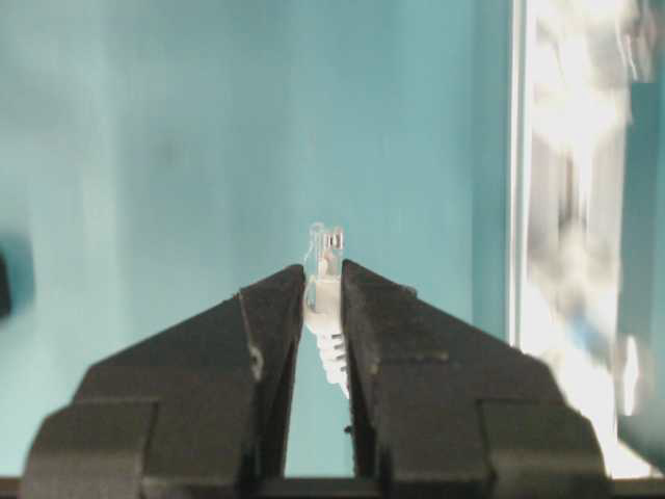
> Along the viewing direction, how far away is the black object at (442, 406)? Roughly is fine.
About 3 inches from the camera.
